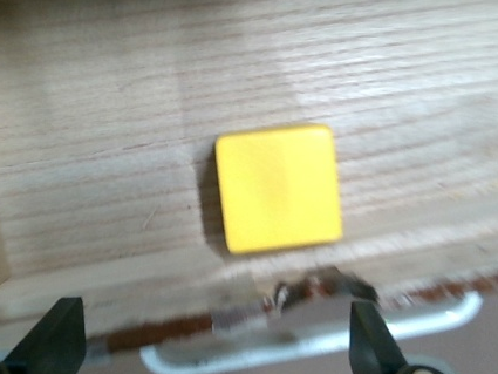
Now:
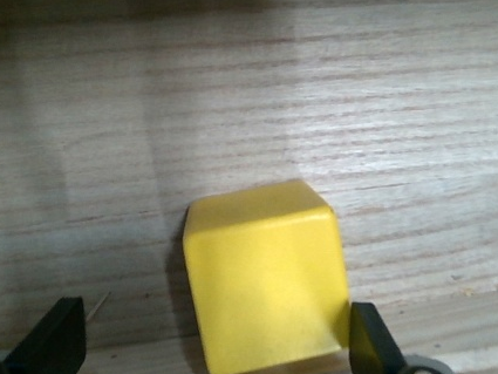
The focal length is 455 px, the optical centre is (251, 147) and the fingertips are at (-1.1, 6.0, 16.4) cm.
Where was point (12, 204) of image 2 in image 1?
[80, 136]
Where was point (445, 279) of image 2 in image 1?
[433, 186]
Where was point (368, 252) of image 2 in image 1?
[367, 164]
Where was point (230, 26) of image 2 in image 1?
out of view
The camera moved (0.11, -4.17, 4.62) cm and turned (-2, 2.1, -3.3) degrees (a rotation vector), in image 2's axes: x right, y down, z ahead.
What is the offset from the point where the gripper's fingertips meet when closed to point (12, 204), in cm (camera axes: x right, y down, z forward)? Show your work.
Match in image 1: (80, 136)
Lens distortion: small
With the camera's turn undone = (80, 136) rotated by (2, -2.1, 3.3) degrees = (62, 109)
Shift in y = 109 - 204 = -95 px
Pixels from centre = 109 - 147 = -38 px
Depth = (focal length * move down - pixels from centre * move ahead) / shift = (455 * (-4.17) - (-38) * 4.62) / (-95) = (-1897.35 - (-175.56)) / (-95) = -1721.79 / (-95) = 18.1 cm
Right of the camera = (x - centre x) * depth / focal length = (12 - 251) * 18.1 / 455 = -9.5 cm
Down from the camera = (y - centre y) * depth / focal length = (204 - 147) * 18.1 / 455 = 2.3 cm
From the fingertips = (right, down, depth) - fingertips = (-9.5, 2.3, 18.1) - (-1.1, 6.0, 16.4) = (-8.4, -3.7, 1.7) cm
Would the fingertips close on that exact spot? no
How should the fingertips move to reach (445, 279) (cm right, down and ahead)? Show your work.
Match in image 1: (433, 186)
Lens distortion: small
With the camera's turn undone = (433, 186) rotated by (2, -2.1, 3.3) degrees = (411, 179)
Shift in y = 179 - 279 = -100 px
Pixels from centre = 179 - 147 = 32 px
Depth = (focal length * move down - pixels from centre * move ahead) / shift = (455 * (-4.17) - 32 * 4.62) / (-100) = (-1897.35 - 147.84) / (-100) = -2045.19 / (-100) = 20.5 cm
Right of the camera = (x - centre x) * depth / focal length = (445 - 251) * 20.5 / 455 = 8.7 cm
Down from the camera = (y - centre y) * depth / focal length = (279 - 147) * 20.5 / 455 = 5.9 cm
From the fingertips = (right, down, depth) - fingertips = (8.7, 5.9, 20.5) - (-1.1, 6.0, 16.4) = (9.8, -0.1, 4.1) cm
Would the fingertips close on that exact spot? no
